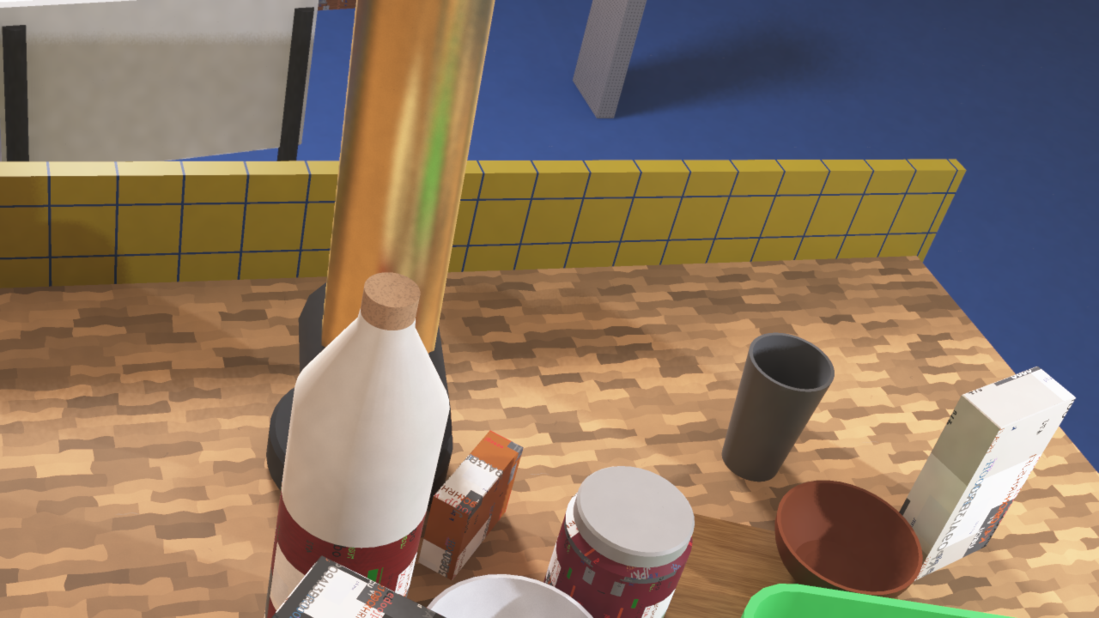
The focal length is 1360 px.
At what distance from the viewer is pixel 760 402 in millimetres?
1080

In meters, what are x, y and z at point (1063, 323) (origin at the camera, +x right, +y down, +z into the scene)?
(1.202, 0.033, 3.193)

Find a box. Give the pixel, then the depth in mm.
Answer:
(982, 464), 1006 mm

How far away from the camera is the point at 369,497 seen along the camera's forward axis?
762 mm

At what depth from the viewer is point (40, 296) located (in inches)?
44.34

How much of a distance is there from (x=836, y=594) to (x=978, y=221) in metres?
2.700

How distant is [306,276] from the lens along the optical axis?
1.220 meters

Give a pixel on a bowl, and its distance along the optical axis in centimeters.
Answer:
(846, 540), 108.9 centimeters

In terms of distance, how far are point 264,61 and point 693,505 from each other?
1.062 m

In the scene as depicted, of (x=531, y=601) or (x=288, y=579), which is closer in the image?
(x=288, y=579)

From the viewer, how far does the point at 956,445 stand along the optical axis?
1017 mm

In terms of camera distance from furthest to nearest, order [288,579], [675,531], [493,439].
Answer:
[493,439] > [675,531] > [288,579]

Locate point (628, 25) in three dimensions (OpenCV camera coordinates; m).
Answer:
(0.191, -0.691, 3.321)

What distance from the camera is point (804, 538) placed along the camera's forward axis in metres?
1.082

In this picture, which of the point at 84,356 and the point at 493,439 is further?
the point at 84,356

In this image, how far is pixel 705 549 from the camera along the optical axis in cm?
106.0

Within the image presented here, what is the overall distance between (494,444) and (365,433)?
0.271 meters

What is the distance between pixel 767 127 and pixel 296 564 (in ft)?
9.809

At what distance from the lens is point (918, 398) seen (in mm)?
1273
